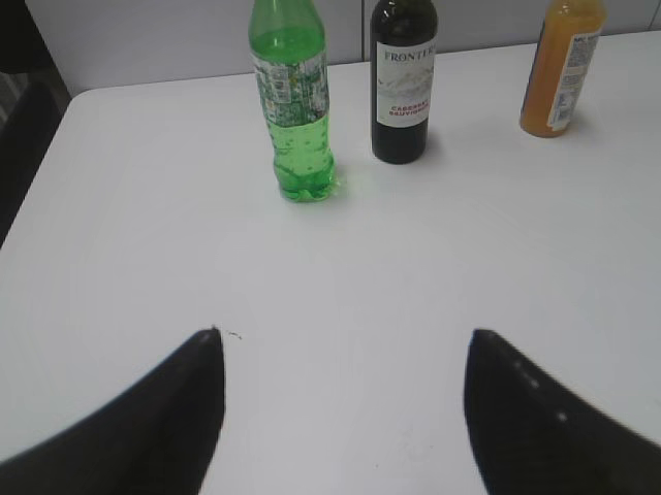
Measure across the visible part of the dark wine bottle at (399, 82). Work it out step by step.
Actual size ≈ 5.8 cm
Opposite edges: (370, 82), (432, 82)
Size in pixels = 432 − 370 = 62 px
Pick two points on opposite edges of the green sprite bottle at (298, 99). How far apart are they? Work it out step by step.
Actual size ≈ 5.9 cm
Opposite edges: (260, 102), (328, 97)
Size in pixels = √((328 − 260)² + (102 − 97)²) = 68 px
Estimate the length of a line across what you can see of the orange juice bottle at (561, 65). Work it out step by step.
Actual size ≈ 5.1 cm
Opposite edges: (534, 56), (585, 73)
Size in pixels = √((585 − 534)² + (73 − 56)²) = 54 px
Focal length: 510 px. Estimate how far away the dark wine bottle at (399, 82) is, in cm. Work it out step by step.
Depth = focal length × actual size ÷ size in pixels = 510 × 5.8 ÷ 62 = 47.7 cm
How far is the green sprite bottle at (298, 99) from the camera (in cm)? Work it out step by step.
Depth = focal length × actual size ÷ size in pixels = 510 × 5.9 ÷ 68 = 44.2 cm
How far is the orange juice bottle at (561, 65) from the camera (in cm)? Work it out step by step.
Depth = focal length × actual size ÷ size in pixels = 510 × 5.1 ÷ 54 = 48.2 cm
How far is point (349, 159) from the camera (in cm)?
55.7
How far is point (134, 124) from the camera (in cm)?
61.8
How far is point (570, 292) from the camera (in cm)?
42.3
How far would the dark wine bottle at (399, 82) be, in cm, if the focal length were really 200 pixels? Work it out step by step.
Depth = focal length × actual size ÷ size in pixels = 200 × 5.8 ÷ 62 = 18.7 cm
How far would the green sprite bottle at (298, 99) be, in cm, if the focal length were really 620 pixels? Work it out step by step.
Depth = focal length × actual size ÷ size in pixels = 620 × 5.9 ÷ 68 = 53.8 cm
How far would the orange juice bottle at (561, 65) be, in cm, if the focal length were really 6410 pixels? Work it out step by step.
Depth = focal length × actual size ÷ size in pixels = 6410 × 5.1 ÷ 54 = 605.4 cm
